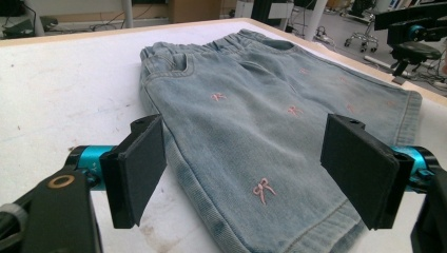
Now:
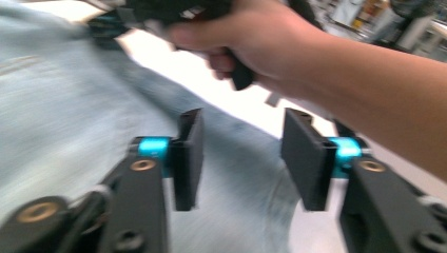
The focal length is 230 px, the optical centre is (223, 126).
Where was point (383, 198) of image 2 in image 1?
on the gripper
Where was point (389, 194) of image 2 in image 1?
on the gripper
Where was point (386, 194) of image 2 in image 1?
on the gripper
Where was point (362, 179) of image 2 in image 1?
on the gripper
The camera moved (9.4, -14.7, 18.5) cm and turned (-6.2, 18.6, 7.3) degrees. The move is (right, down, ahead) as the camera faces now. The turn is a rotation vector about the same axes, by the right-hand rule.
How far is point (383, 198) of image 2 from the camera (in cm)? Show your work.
Same point in image 1: it moves with the camera, so can't triangulate
Estimated depth ≈ 5.6 cm
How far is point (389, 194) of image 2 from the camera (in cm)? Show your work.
Same point in image 1: it moves with the camera, so can't triangulate
Estimated depth ≈ 5.8 cm
